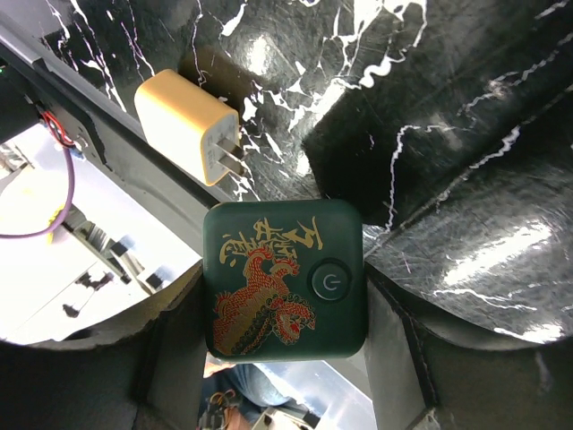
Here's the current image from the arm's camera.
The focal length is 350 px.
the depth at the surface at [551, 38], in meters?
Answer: 0.076 meters
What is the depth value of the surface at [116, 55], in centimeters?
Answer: 20.3 centimeters
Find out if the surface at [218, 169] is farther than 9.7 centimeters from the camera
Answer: yes
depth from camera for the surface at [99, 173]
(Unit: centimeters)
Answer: 43.4 centimeters
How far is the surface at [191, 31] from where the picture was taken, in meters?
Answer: 0.148 meters
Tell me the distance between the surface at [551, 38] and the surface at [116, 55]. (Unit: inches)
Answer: 8.3 inches
